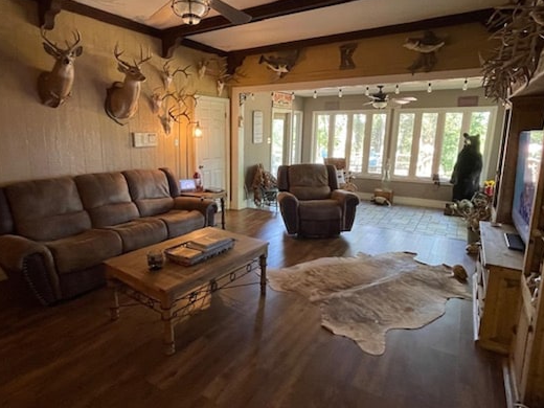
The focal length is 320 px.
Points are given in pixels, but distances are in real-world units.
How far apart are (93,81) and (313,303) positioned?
3508 millimetres

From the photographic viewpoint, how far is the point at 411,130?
284 inches

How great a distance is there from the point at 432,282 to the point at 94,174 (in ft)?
12.8

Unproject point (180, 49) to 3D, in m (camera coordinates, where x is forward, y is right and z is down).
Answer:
(4.73, -1.39, -2.35)

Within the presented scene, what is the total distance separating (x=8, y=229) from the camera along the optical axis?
112 inches

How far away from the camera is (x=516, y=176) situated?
9.84ft

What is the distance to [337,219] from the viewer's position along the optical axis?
4.66 metres

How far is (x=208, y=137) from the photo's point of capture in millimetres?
5448

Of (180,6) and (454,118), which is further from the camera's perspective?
(454,118)

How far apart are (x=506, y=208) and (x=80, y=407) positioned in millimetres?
3690

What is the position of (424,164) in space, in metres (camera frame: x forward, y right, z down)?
(7.22, 3.37, -0.89)

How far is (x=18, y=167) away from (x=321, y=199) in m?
3.85

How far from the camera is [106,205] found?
360 centimetres

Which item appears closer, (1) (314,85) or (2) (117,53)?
(2) (117,53)

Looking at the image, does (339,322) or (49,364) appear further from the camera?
(339,322)

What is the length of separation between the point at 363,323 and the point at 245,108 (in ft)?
15.4

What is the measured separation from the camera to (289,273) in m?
3.46

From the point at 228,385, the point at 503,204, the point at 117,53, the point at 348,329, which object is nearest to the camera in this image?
the point at 228,385

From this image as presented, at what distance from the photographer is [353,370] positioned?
2106mm

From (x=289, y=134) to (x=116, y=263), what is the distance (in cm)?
626

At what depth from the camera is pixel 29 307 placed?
8.79ft

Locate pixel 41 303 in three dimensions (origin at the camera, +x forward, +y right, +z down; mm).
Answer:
(2653, -1928, 829)

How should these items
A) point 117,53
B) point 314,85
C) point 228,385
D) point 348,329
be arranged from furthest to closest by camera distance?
point 314,85 > point 117,53 > point 348,329 > point 228,385
